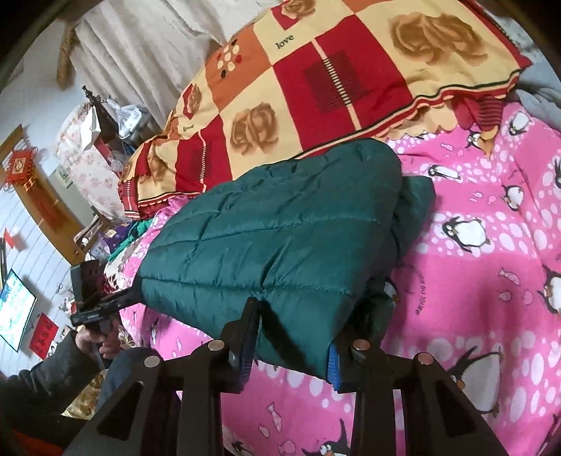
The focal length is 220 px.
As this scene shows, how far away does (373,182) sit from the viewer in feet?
0.49

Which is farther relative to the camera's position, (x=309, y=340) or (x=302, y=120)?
(x=302, y=120)

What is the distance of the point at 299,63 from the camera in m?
0.37

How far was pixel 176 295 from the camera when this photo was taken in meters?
0.19

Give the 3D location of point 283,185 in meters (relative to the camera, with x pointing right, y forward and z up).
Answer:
(0.001, 0.205, 0.062)

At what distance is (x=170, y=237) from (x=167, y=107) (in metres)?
1.18

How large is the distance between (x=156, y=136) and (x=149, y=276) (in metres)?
0.90

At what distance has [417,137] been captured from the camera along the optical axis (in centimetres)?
29.4

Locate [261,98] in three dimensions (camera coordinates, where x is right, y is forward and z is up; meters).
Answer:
(-0.058, 0.474, 0.401)

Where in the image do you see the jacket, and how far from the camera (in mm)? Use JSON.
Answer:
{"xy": [280, 239], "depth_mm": 142}

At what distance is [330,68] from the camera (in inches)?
13.23

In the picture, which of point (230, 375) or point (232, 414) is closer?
point (230, 375)

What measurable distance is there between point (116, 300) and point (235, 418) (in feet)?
0.84

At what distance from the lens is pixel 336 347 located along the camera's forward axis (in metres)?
0.08

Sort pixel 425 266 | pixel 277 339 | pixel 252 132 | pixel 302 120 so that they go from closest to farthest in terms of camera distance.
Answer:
pixel 277 339
pixel 425 266
pixel 302 120
pixel 252 132

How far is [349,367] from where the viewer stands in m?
0.07

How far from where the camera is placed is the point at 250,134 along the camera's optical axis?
537mm
